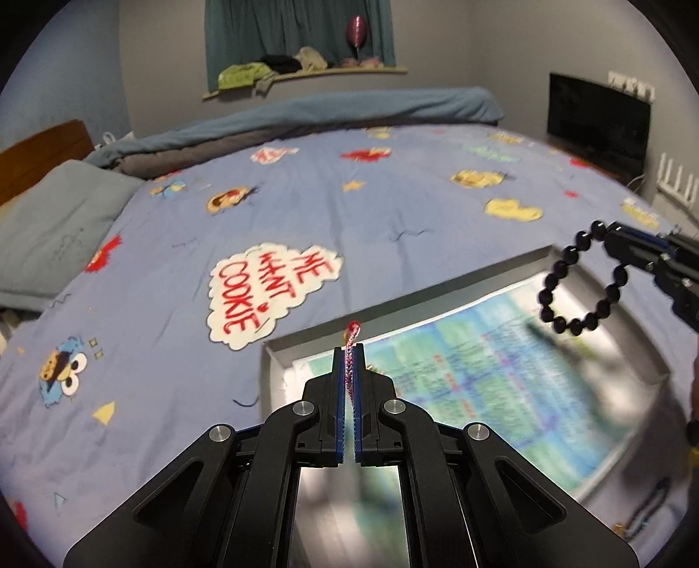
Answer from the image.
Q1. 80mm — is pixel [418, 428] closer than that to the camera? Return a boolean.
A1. true

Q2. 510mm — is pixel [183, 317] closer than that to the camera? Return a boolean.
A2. true

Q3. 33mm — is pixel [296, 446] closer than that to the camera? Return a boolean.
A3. false

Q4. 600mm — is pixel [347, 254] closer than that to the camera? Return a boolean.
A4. true

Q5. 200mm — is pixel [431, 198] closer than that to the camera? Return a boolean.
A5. false

